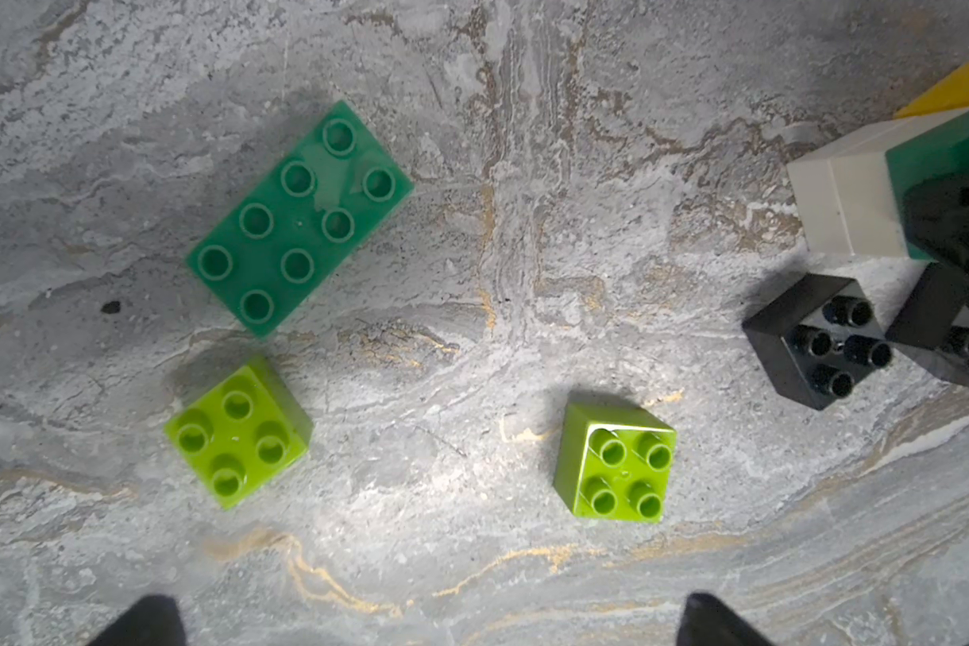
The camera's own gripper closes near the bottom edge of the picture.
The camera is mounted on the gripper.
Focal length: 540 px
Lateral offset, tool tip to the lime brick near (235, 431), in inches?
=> Left by 2.3 in.
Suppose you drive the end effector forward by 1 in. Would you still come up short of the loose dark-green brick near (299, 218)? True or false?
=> True.
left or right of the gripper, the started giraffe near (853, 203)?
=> Right.
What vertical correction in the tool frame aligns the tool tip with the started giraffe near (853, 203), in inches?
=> Up by 1.8 in.
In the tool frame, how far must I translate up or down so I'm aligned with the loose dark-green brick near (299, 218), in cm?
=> Up by 4.4 cm.
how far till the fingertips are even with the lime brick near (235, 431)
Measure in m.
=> 0.069 m.
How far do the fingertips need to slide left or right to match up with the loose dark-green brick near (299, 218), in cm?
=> Left by 3.9 cm.
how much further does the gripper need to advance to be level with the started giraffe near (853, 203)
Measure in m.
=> 0.105 m.
